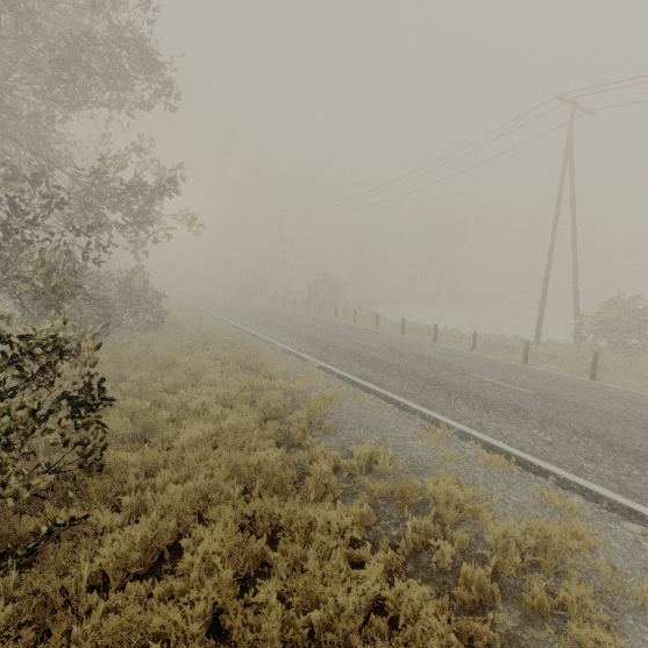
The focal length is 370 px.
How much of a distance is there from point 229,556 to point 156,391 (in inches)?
268

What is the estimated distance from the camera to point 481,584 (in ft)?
13.2

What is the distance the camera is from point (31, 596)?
159 inches

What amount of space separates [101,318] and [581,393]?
1817 centimetres

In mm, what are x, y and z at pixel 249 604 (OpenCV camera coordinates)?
(-843, 3194, 4162)

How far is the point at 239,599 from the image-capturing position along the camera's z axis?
13.9ft

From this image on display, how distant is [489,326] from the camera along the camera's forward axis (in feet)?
99.1

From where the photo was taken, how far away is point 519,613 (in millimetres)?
3798

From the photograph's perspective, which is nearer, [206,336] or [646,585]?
[646,585]

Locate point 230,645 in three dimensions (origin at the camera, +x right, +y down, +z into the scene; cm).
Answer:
(-94, 326, 370)

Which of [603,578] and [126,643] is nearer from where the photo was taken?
[126,643]

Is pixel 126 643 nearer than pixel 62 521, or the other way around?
pixel 126 643

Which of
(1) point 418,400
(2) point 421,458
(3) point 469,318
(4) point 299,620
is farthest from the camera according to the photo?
(3) point 469,318

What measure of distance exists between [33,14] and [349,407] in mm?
12195

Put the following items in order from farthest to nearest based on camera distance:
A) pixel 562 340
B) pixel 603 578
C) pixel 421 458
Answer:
pixel 562 340
pixel 421 458
pixel 603 578

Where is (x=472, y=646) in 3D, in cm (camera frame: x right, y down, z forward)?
(150, 324, 360)

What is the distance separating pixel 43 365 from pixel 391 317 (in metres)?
31.0

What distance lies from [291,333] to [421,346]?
22.9 feet

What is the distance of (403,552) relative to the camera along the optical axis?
4815 mm

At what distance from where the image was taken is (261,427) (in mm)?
8691

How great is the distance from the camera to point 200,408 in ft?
29.6

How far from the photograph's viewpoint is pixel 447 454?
284 inches

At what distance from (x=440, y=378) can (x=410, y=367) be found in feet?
5.19
